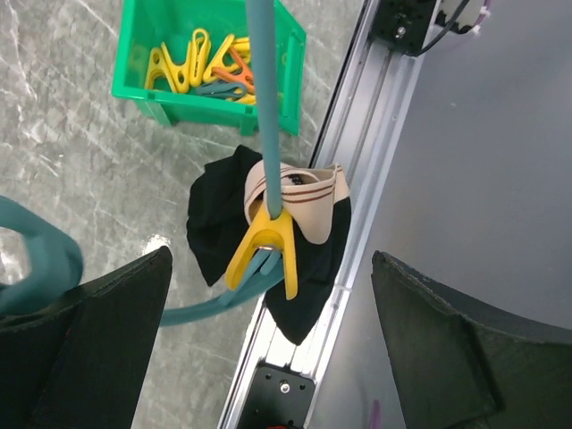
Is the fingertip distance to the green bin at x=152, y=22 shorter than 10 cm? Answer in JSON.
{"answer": false}
